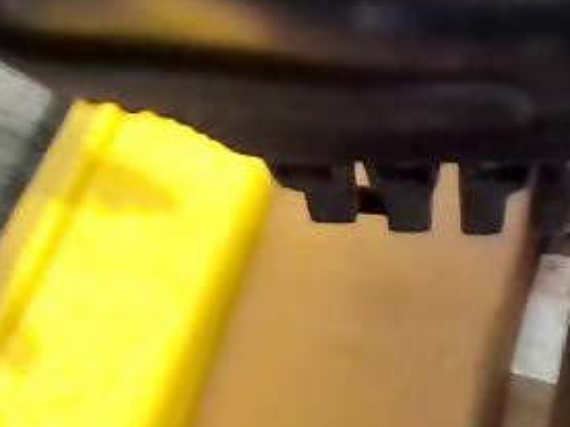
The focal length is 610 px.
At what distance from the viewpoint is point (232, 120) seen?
0.224 ft

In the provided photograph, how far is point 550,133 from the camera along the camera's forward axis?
6.0 centimetres

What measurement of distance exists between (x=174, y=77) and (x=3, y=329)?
20.17 inches

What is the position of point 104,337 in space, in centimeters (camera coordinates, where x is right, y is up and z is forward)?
(-14.3, -10.5, 56.3)

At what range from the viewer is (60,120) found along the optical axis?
763mm

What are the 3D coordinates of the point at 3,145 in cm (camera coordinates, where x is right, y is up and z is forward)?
(-27.1, 6.3, 73.0)

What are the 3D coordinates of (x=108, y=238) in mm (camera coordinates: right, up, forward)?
(-138, -23, 566)

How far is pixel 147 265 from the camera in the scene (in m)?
0.582

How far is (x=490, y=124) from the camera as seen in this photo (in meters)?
0.060

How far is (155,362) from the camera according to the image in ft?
1.945

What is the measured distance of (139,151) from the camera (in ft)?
1.903

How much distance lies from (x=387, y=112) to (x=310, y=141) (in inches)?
0.54

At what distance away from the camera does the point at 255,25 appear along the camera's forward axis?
51 mm

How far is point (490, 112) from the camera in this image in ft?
0.187
